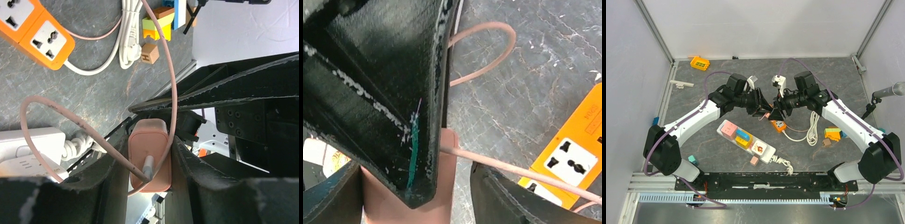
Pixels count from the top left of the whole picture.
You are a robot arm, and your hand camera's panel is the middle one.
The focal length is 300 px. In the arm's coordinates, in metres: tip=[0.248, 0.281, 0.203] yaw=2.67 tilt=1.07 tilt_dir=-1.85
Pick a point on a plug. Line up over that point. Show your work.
Plug: at (434, 215)
Spot straight below the gripper: (417, 162)
Gap right in the image: about 0.012 m
Gap up in the image: about -0.023 m
Image right, in the arm's axes = (cos(yaw), sin(yaw)) = (cos(2.67), sin(2.67)) = (-0.891, 0.454)
Image up, in the arm's axes = (-sin(yaw), cos(yaw)) = (-0.454, -0.891)
Move = gap right * image right + gap up * image up = 0.012 * (-0.891, 0.454) + (-0.023) * (-0.454, -0.891) = (0.000, 0.026) m
Target = tip + move = (0.248, 0.281) + (0.000, 0.026) = (0.248, 0.307) m
Length of the move = sqrt(0.000^2 + 0.026^2) = 0.026 m
Lined up already (within 0.02 m)? 0.026 >= 0.02, so no
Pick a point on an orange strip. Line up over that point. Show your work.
Orange strip: at (587, 145)
Spot straight below the gripper: (417, 162)
Gap right in the image: about 0.104 m
Gap up in the image: about 0.019 m
Image right, in the arm's axes = (cos(yaw), sin(yaw)) = (cos(2.67), sin(2.67)) = (-0.891, 0.454)
Image up, in the arm's axes = (-sin(yaw), cos(yaw)) = (-0.454, -0.891)
Move = gap right * image right + gap up * image up = 0.104 * (-0.891, 0.454) + 0.019 * (-0.454, -0.891) = (-0.101, 0.030) m
Target = tip + move = (0.248, 0.281) + (-0.101, 0.030) = (0.147, 0.311) m
Length of the move = sqrt((-0.101)^2 + 0.030^2) = 0.105 m
Lined up already (within 0.02 m)? 0.105 >= 0.02, so no
